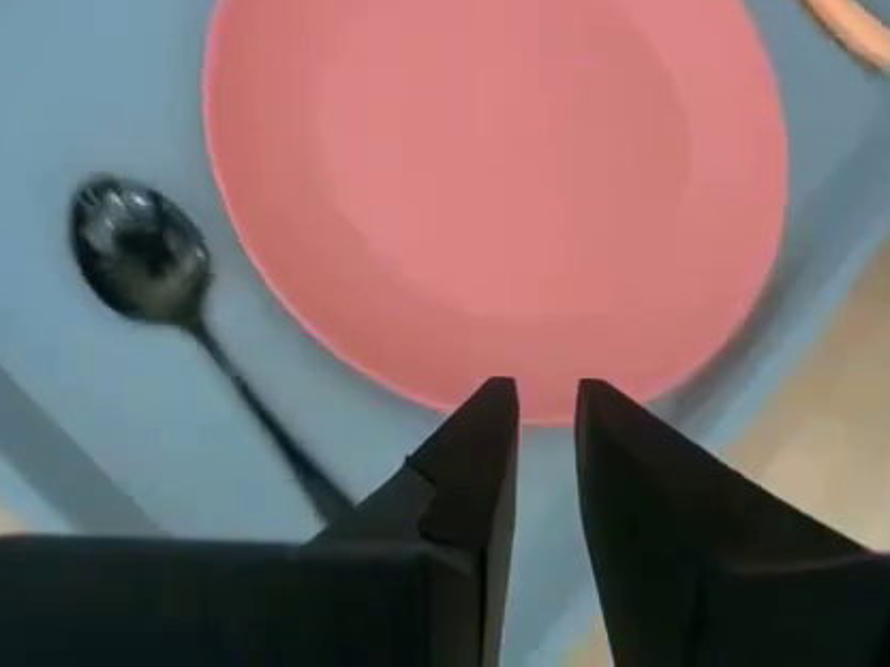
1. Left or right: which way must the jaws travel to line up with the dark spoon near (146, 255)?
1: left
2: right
1
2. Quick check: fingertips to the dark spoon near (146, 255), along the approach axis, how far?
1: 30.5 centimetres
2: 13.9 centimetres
2
